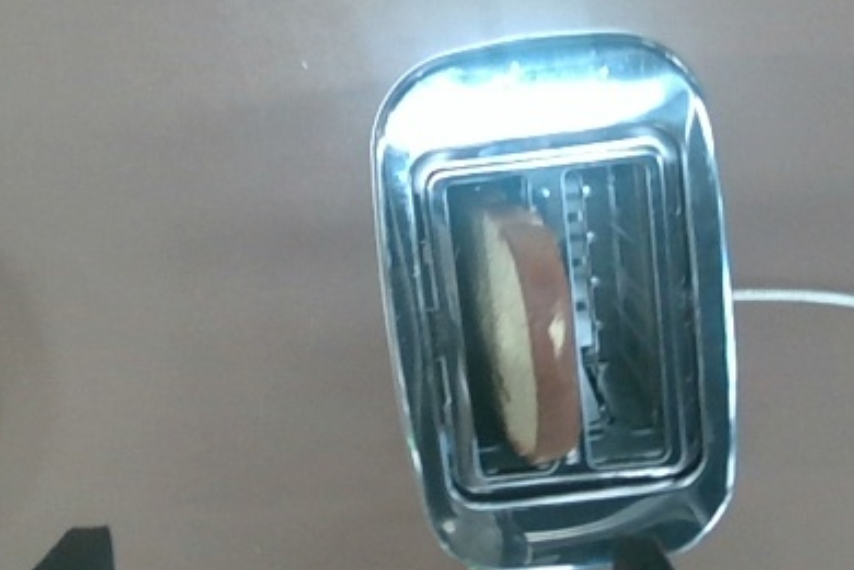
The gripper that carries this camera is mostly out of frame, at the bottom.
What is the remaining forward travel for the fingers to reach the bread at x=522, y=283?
About 16.7 centimeters
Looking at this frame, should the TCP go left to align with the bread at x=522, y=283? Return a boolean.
False
